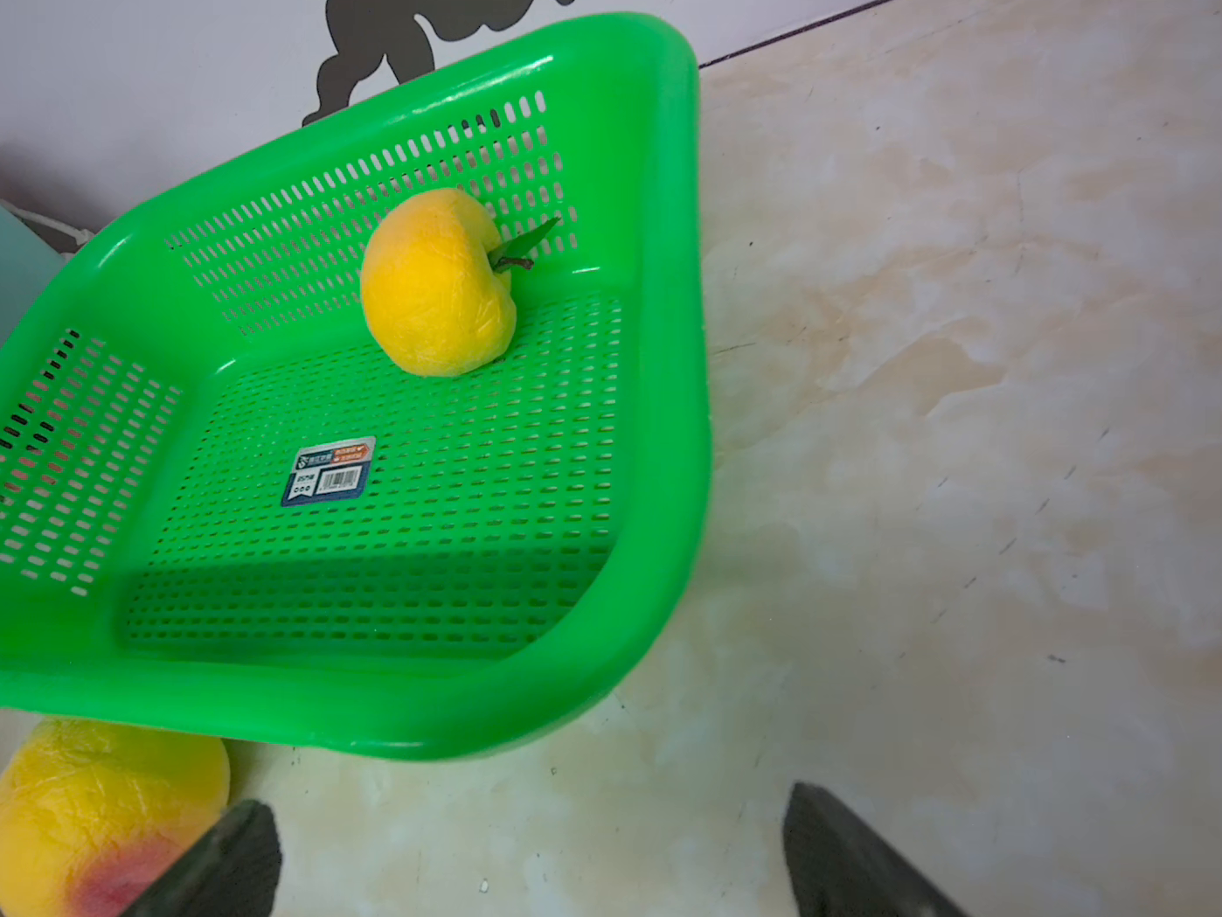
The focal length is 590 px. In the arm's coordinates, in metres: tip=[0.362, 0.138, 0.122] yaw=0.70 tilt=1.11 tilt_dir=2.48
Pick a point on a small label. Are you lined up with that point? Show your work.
Small label: pixel (330, 469)
Spot straight below the gripper: (672, 879)
Offset right in the image ≈ -0.158 m
Offset up in the image ≈ 0.176 m
Image right, in the arm's axes = (cos(yaw), sin(yaw)) = (cos(0.70), sin(0.70)) = (0.765, 0.644)
Image up, in the arm's axes = (-sin(yaw), cos(yaw)) = (-0.644, 0.765)
Move = offset right · image right + offset up · image up = -0.158 · (0.765, 0.644) + 0.176 · (-0.644, 0.765) = (-0.234, 0.033) m
Goal = tip + move = (0.362, 0.138) + (-0.234, 0.033) = (0.128, 0.171) m
Length of the move = √((-0.234)² + 0.033²) = 0.236 m
Lined up (within 0.02 m)? 0.236 ≥ 0.02, so no
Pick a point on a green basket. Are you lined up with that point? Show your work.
Green basket: pixel (91, 571)
Spot straight below the gripper: (672, 879)
Offset right in the image ≈ -0.302 m
Offset up in the image ≈ 0.139 m
Image right, in the arm's axes = (cos(yaw), sin(yaw)) = (cos(0.70), sin(0.70)) = (0.765, 0.644)
Image up, in the arm's axes = (-sin(yaw), cos(yaw)) = (-0.644, 0.765)
Move = offset right · image right + offset up · image up = -0.302 · (0.765, 0.644) + 0.139 · (-0.644, 0.765) = (-0.321, -0.088) m
Goal = tip + move = (0.362, 0.138) + (-0.321, -0.088) = (0.041, 0.050) m
Length of the move = √((-0.321)² + (-0.088)²) = 0.333 m
Lined up (within 0.02 m)? 0.333 ≥ 0.02, so no
